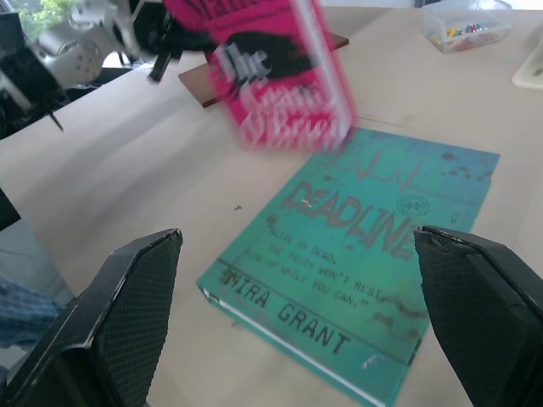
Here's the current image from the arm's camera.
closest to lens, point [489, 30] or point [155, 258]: point [155, 258]
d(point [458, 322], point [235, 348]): 20.9 cm
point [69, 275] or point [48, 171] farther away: point [48, 171]
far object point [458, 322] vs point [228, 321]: point [228, 321]
